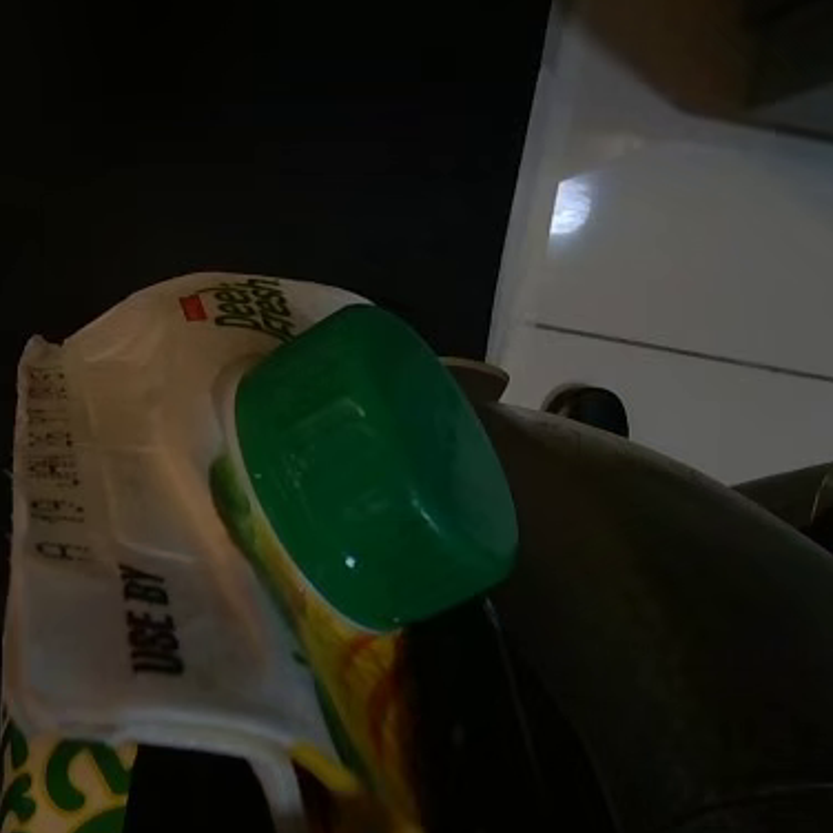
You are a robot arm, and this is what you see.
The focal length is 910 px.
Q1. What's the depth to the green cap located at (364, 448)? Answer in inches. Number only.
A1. 2.7

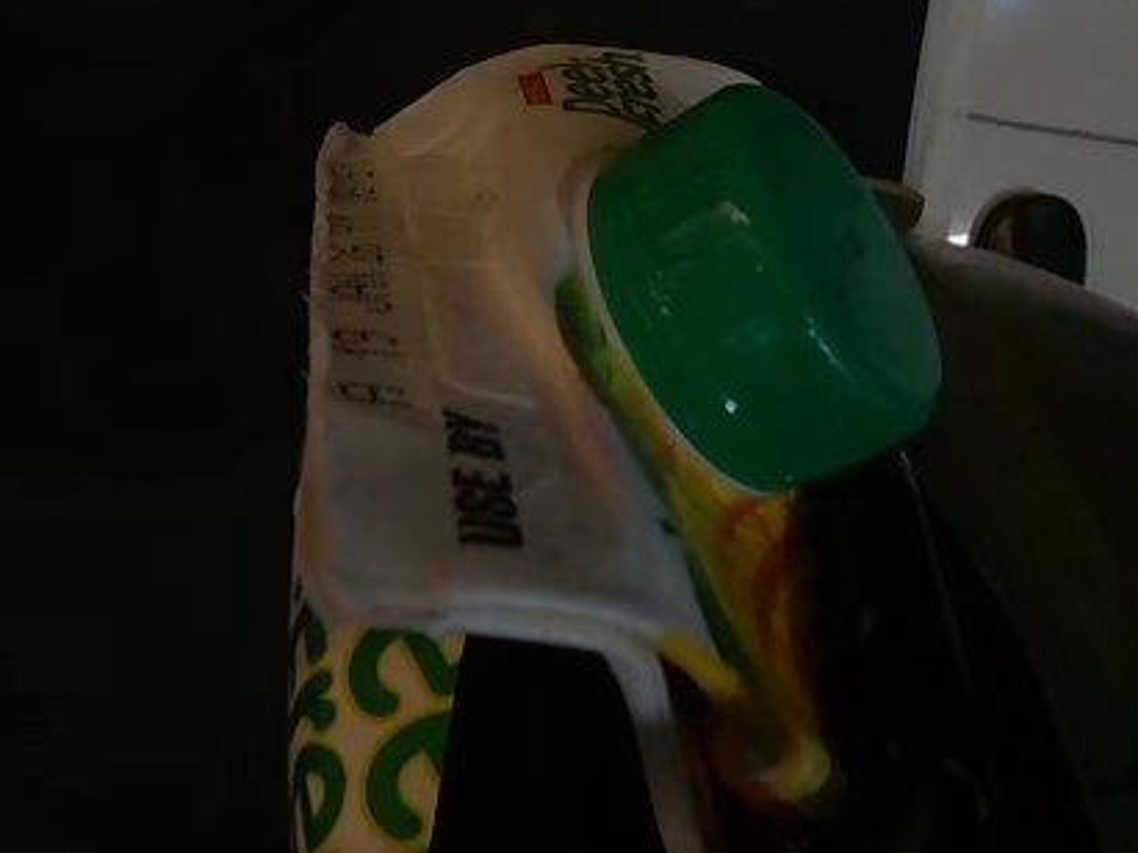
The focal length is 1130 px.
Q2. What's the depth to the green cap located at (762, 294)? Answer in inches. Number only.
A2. 2.6

